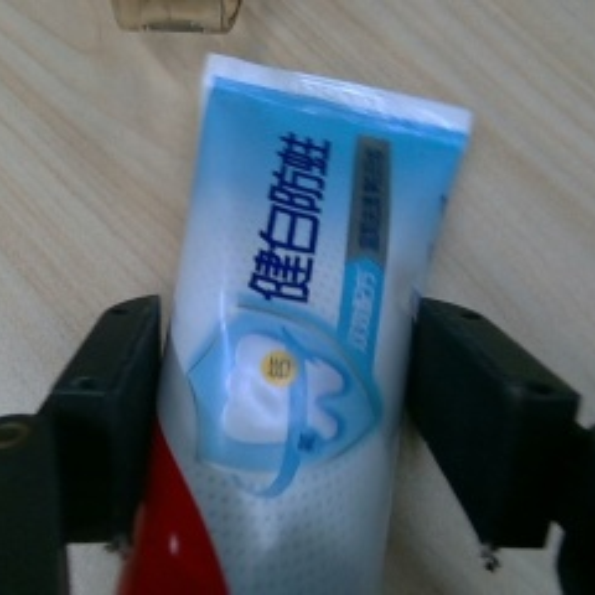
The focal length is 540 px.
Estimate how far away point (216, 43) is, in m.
0.132
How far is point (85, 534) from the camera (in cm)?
7.2
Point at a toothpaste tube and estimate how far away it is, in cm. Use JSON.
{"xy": [333, 154], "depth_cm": 10.9}
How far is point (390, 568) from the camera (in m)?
0.102
